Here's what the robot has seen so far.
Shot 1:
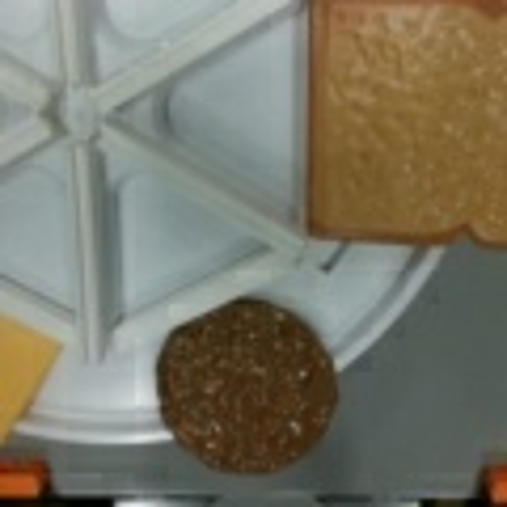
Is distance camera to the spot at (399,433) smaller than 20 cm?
No.

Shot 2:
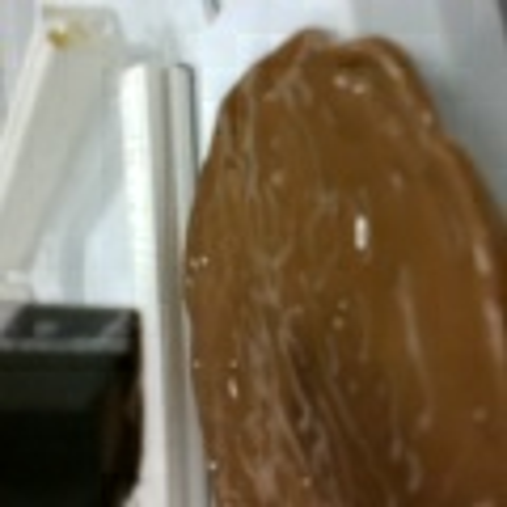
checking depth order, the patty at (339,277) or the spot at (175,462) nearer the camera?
The patty at (339,277).

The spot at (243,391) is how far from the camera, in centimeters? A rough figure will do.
9 cm.

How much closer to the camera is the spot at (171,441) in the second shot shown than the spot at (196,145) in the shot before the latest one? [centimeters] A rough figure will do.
12 cm.

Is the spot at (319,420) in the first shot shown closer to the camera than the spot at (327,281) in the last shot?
No.

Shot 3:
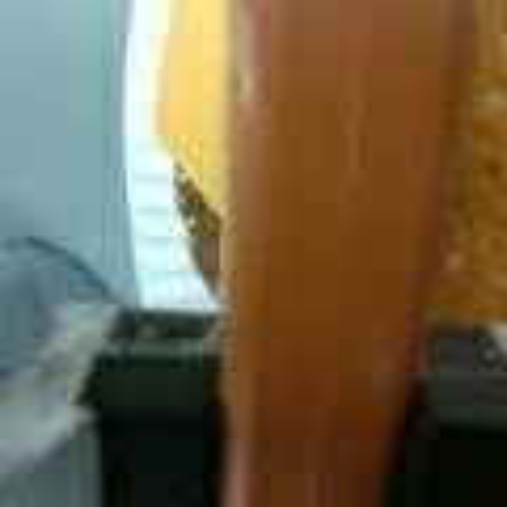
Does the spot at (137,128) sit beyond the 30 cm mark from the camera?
No.

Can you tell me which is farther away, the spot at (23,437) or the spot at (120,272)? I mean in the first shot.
The spot at (23,437).

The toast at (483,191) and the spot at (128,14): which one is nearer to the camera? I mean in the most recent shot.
The toast at (483,191).

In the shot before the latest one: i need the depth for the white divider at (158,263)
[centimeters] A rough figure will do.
10 cm.

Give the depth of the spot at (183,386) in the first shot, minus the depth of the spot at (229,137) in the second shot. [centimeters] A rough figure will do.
17 cm.

